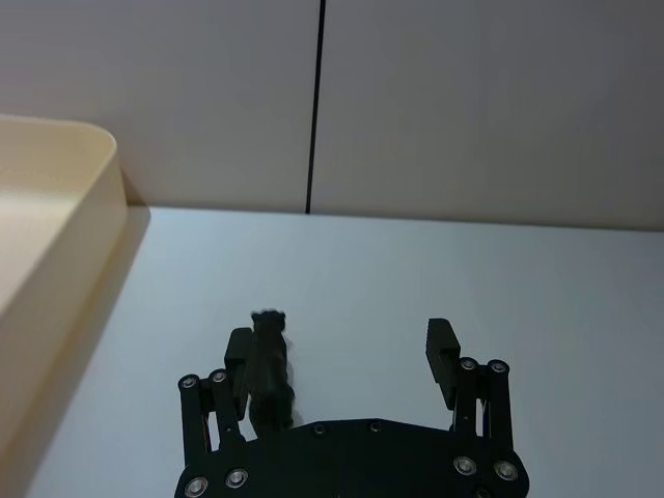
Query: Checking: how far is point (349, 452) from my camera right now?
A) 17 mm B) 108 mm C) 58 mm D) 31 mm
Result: B)
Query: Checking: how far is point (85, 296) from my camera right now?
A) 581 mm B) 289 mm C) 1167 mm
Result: B)
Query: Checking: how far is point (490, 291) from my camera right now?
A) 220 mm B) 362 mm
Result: B)
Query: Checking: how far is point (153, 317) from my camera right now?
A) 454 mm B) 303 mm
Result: B)
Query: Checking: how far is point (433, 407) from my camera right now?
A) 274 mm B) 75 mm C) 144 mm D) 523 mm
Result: A)
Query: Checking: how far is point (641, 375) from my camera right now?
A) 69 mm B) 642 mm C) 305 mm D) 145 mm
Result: C)
